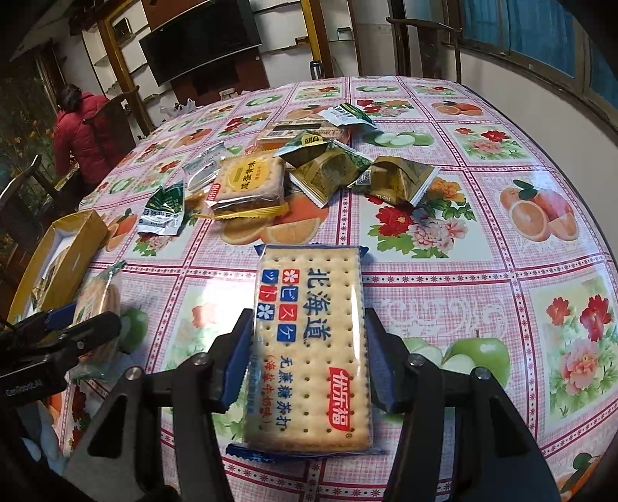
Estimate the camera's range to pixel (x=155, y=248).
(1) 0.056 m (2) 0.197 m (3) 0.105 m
2
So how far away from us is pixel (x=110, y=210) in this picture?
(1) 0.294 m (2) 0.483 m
1
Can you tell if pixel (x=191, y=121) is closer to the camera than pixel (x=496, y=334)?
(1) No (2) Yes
1
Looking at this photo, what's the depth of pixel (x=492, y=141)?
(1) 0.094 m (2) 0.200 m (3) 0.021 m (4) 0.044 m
2
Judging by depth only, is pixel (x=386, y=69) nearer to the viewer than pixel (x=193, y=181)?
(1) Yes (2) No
2
